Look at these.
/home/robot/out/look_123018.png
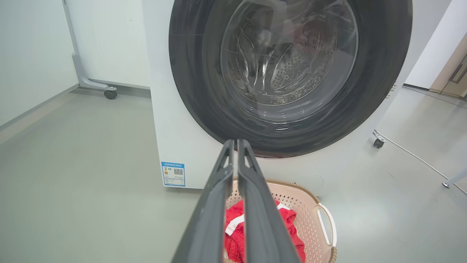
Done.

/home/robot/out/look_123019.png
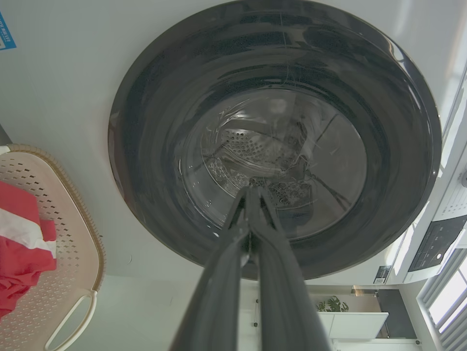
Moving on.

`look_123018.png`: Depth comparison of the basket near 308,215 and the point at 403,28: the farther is the basket near 308,215.
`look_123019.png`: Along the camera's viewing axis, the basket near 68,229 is 43 cm out.
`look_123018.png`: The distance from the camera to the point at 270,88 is 44 cm.
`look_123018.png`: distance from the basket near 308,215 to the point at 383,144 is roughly 103 cm
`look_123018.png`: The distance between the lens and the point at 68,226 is 47 cm.
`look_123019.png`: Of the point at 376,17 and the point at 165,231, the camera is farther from the point at 165,231.
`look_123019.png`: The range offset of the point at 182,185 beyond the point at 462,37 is 16 cm.
